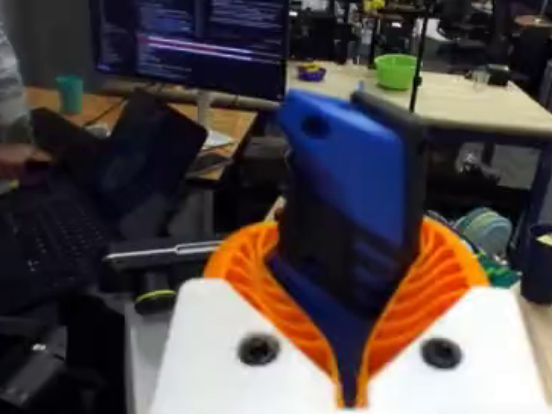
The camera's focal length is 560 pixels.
[request] Which is the more faraway one, point 2,212 or point 482,84?
[reply] point 482,84
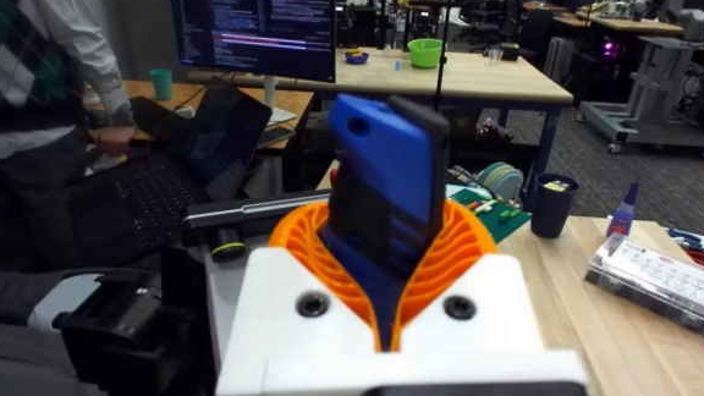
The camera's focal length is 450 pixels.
[request] Which is the more faraway one, point 621,150 or point 293,128?
[reply] point 621,150
